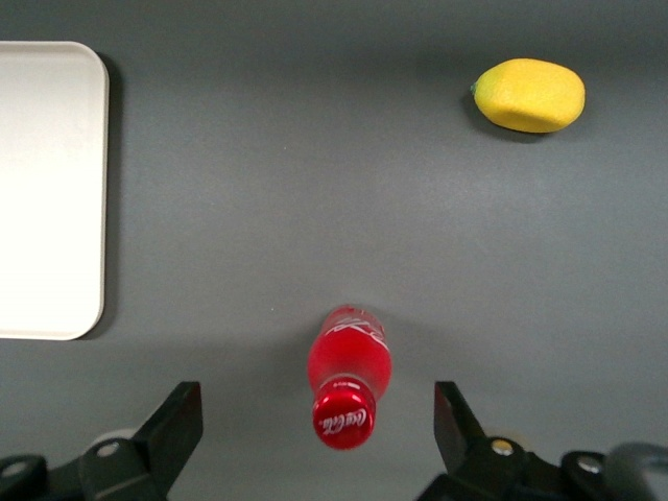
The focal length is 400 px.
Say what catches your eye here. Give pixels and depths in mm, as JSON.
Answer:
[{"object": "tray", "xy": [42, 187], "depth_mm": 365}, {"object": "coke bottle", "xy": [349, 376], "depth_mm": 179}]

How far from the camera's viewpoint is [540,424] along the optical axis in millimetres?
347

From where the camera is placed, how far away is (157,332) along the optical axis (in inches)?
14.21

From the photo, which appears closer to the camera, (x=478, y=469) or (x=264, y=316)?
(x=478, y=469)

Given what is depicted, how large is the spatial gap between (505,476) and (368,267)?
272 mm

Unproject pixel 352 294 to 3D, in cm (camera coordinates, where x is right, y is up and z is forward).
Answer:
(1.2, -3.9, 35.4)

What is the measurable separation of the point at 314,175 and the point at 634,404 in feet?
1.119

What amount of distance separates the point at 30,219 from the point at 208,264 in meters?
0.171

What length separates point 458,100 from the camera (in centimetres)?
35.1

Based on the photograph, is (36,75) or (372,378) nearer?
(372,378)

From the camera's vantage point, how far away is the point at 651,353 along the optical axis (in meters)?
0.344

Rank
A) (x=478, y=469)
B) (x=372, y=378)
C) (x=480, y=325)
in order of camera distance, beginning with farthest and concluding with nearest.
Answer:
(x=480, y=325)
(x=372, y=378)
(x=478, y=469)

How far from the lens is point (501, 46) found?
13.77 inches

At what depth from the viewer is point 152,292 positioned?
0.361 meters

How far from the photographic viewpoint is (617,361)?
345 millimetres

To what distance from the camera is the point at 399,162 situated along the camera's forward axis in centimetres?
35.3

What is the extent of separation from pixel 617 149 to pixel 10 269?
55.4 centimetres

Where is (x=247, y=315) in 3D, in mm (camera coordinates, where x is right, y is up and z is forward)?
(-81, -58, 358)
